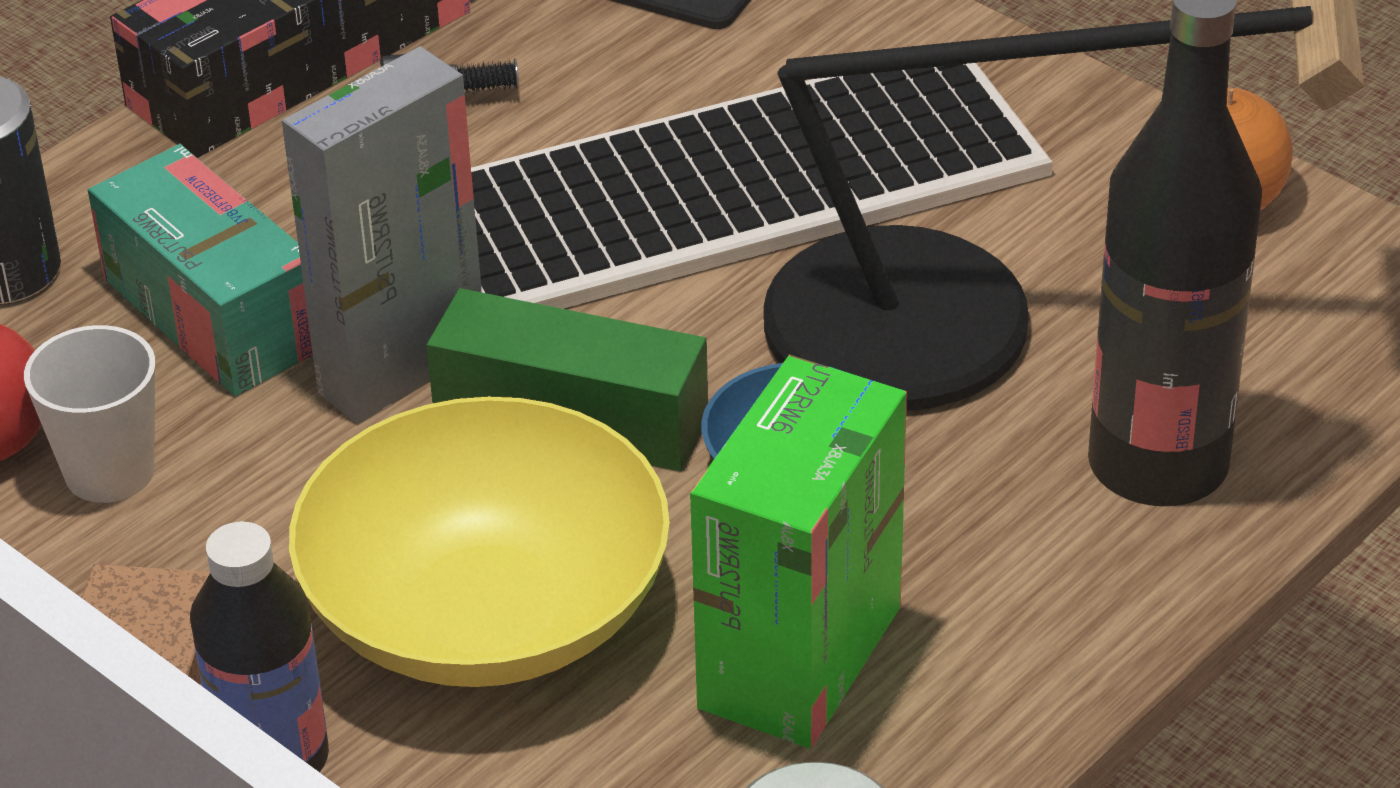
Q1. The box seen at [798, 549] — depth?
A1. roughly 1.5 metres

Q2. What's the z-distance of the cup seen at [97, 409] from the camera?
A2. roughly 1.7 metres

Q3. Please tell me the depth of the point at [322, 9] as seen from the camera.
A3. roughly 2.0 metres

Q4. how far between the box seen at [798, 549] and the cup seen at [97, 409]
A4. roughly 0.4 metres

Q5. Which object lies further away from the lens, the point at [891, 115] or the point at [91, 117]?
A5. the point at [91, 117]

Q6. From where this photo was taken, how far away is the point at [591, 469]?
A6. roughly 1.7 metres

